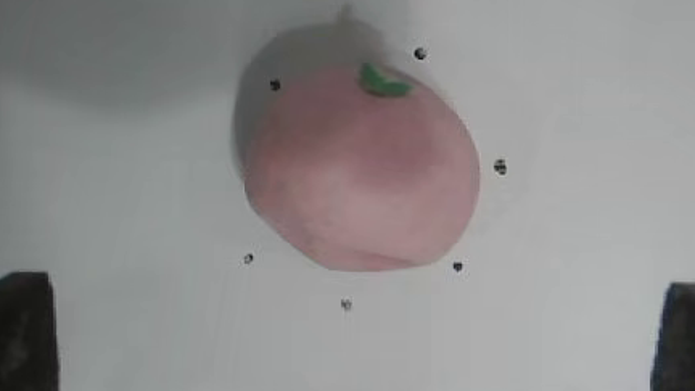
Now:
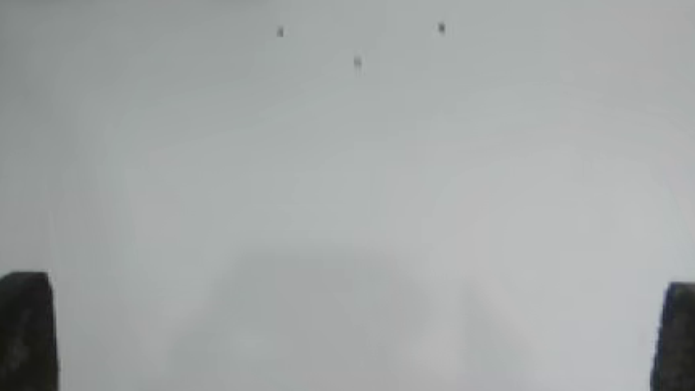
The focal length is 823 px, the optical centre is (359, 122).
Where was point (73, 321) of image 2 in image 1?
out of view
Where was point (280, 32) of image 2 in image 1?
[239, 238]
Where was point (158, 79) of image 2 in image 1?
[80, 290]
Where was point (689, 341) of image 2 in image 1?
on the gripper
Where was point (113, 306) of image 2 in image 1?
out of view
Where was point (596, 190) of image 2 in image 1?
out of view
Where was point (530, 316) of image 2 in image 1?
out of view
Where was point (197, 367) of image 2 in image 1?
out of view
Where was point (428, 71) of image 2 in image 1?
[423, 300]
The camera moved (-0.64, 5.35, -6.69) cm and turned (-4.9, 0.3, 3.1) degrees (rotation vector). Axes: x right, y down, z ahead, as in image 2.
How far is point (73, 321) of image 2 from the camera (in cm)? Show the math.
Match in image 1: out of view, so can't triangulate
Estimated depth: about 35.0 cm
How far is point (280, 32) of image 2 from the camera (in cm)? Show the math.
Match in image 1: (239, 238)
Lens distortion: small
With the camera's turn undone = (239, 238) rotated by (4.9, -0.3, -3.1) degrees = (240, 173)
Parallax in y = 173 - 32 = 141 px
Pixels from centre = 173 - 122 = 51 px
Depth = (focal length * move down - pixels from centre * move ahead) / parallax = (823 * 5.35 - 51 * (-6.69)) / 141 = (4403.05 - (-341.19)) / 141 = 4744.24 / 141 = 33.6 cm
